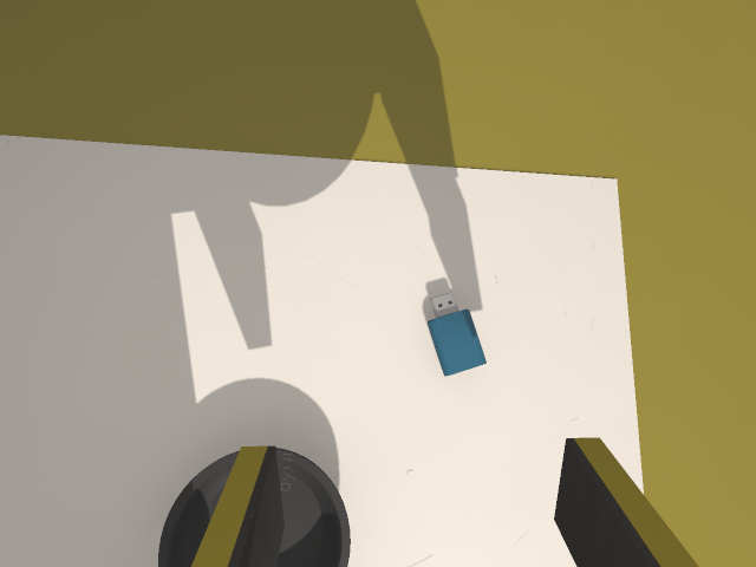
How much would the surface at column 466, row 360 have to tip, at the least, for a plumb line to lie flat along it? About 90 deg.
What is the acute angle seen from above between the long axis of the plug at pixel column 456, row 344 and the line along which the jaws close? About 74 deg.
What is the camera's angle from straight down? About 12 deg.
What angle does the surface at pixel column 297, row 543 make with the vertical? About 90 deg.
